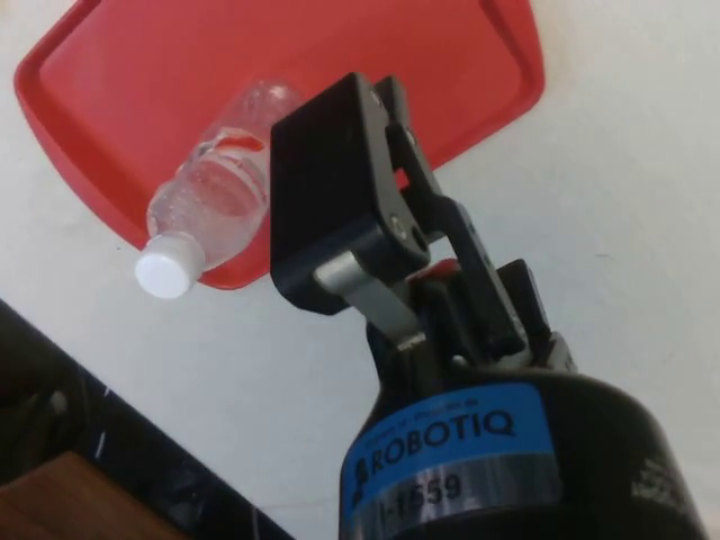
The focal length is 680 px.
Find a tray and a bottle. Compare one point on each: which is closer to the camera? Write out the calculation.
Tray: at (136, 68), depth: about 54.3 cm
Bottle: at (219, 191), depth: about 39.6 cm
Depths: 39.6 < 54.3
Answer: bottle
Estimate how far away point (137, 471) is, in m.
2.00
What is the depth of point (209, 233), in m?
0.39
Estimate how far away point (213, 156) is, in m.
0.41
